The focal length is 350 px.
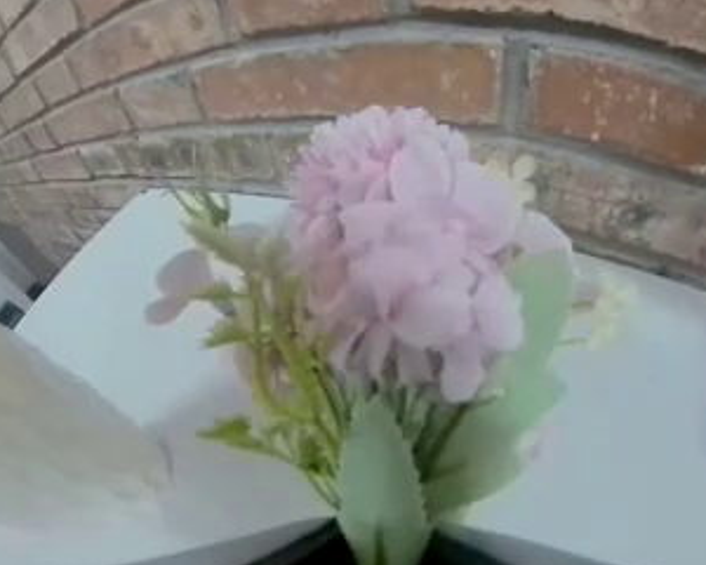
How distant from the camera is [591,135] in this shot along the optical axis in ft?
0.546

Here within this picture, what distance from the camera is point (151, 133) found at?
1.123 ft

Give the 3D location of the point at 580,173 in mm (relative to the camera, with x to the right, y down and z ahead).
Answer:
(129, -68, 184)

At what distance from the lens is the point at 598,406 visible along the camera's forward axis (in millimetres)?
148

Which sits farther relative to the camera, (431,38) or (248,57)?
(248,57)

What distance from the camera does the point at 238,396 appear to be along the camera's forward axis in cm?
19.1

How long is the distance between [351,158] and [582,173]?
0.155 meters

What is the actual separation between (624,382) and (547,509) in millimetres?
82

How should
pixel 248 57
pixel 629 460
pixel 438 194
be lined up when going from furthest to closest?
pixel 248 57, pixel 629 460, pixel 438 194

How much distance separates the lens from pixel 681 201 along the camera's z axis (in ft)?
0.514

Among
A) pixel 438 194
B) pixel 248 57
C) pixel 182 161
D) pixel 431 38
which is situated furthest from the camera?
pixel 182 161

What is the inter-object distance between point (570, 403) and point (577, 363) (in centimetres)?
2.5

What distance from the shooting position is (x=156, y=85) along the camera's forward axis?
29.0cm

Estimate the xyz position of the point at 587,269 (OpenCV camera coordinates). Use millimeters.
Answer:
(151, -13, 205)

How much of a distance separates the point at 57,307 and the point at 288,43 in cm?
31.1

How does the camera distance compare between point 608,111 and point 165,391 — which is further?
point 165,391

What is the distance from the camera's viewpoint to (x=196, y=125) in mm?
307

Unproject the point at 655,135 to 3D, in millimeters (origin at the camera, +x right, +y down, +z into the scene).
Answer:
(152, -83, 146)

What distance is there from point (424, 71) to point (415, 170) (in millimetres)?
133

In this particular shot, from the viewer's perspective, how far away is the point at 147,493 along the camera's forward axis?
15.5 cm

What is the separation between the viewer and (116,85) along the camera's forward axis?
310mm

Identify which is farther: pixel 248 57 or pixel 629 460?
pixel 248 57
